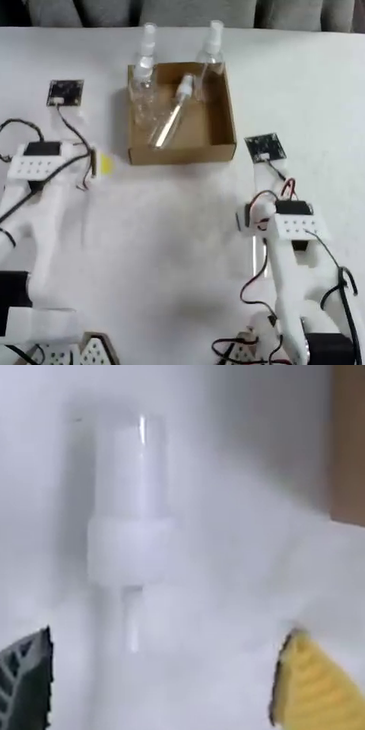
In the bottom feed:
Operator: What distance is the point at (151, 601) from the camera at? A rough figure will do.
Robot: about 16 centimetres
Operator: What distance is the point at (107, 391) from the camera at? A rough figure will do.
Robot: about 15 centimetres
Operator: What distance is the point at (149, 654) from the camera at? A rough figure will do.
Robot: about 16 centimetres
